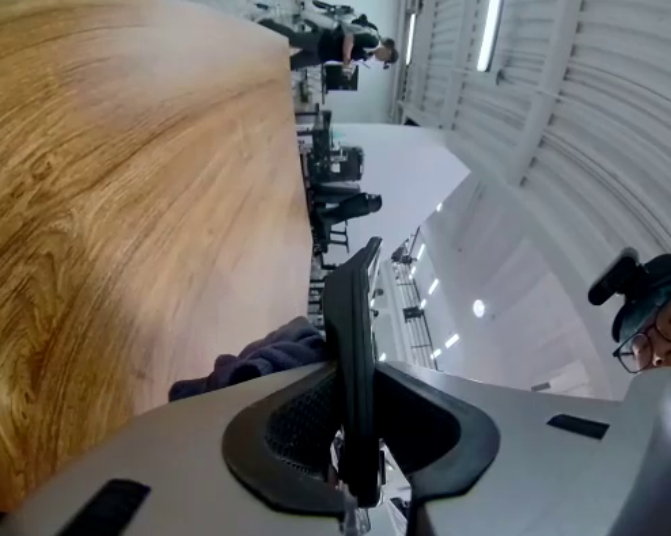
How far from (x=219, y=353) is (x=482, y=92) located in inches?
143.88

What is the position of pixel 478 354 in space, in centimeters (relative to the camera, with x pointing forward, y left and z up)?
(513.5, -427.3, -268.4)

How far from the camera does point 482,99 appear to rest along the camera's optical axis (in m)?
1.892

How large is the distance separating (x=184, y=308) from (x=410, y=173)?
13.245ft

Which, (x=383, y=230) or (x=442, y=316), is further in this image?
(x=442, y=316)

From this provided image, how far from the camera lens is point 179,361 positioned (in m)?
0.169

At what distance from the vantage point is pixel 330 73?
7.213 ft

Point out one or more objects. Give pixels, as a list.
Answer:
- calculator (353, 322)
- dark purple cloth (257, 357)

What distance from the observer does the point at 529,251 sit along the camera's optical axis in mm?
3807

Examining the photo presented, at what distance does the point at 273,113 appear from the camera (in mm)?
446

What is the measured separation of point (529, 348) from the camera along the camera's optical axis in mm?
3754

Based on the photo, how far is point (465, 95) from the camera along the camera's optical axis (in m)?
2.217

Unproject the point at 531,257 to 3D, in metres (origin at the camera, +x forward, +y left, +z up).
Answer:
(3.729, -4.710, 0.228)

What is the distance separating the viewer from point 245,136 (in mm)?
311

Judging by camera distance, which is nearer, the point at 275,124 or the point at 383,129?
the point at 275,124

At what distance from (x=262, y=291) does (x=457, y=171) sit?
442.4cm

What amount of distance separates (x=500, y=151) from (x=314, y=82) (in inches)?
173.57

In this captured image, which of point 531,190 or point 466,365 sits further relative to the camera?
point 466,365
